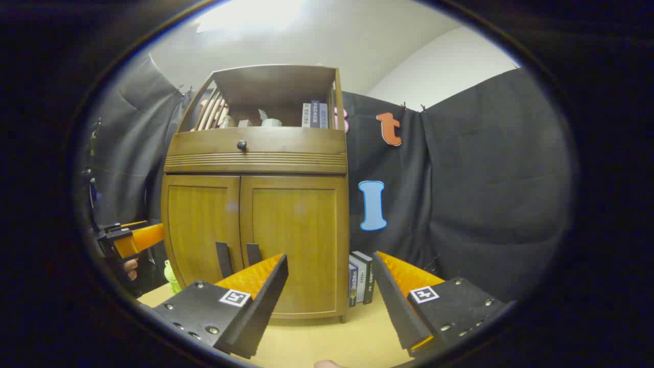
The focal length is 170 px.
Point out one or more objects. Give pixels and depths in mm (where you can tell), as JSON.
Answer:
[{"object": "cabinet", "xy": [256, 154], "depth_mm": 391}, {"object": "small green toy", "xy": [171, 276]}]

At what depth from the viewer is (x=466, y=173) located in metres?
0.703

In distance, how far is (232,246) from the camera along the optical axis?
0.348 m

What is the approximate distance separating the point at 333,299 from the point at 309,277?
5.02 inches

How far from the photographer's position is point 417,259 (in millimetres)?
874

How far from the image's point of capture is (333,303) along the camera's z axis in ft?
1.259

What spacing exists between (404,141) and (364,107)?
0.396 metres

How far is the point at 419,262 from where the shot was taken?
34.41 inches

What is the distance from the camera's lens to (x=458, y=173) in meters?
0.763

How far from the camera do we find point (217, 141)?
1.201ft

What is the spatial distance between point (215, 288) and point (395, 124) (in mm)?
1257

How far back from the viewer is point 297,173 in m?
0.410

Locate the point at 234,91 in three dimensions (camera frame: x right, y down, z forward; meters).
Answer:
(-0.496, -0.580, 0.615)

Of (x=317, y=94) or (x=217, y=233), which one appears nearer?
(x=217, y=233)

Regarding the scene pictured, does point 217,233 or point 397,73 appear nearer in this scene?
point 217,233

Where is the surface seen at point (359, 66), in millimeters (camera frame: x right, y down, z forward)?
(463, -2015, 1725)

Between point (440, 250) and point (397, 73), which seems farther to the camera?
point (397, 73)

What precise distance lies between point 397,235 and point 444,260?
39.3 centimetres
